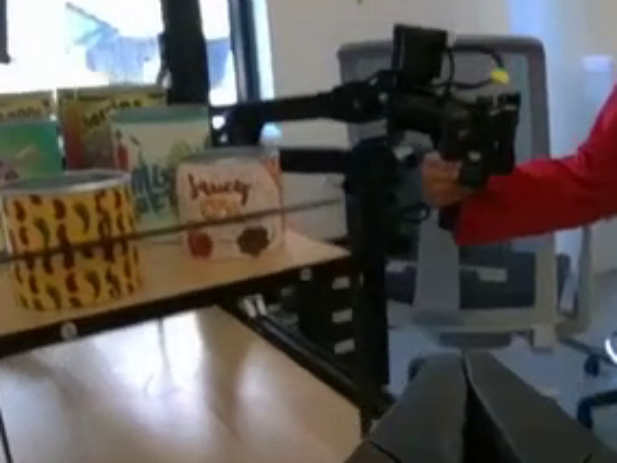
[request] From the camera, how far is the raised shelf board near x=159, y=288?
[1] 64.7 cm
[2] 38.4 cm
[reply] 2
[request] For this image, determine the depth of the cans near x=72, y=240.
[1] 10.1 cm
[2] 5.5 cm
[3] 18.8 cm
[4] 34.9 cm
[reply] 4
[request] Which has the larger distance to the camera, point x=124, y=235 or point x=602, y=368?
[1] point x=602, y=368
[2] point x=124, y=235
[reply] 1
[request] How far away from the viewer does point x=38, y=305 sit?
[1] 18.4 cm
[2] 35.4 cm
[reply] 2
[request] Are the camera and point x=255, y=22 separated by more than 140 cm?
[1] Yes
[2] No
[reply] 1
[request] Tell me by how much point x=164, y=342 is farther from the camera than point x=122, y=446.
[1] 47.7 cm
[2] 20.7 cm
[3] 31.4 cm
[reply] 2
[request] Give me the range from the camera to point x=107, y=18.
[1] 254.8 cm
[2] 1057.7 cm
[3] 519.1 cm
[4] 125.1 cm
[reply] 1
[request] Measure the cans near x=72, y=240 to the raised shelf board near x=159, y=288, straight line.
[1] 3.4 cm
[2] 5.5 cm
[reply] 2
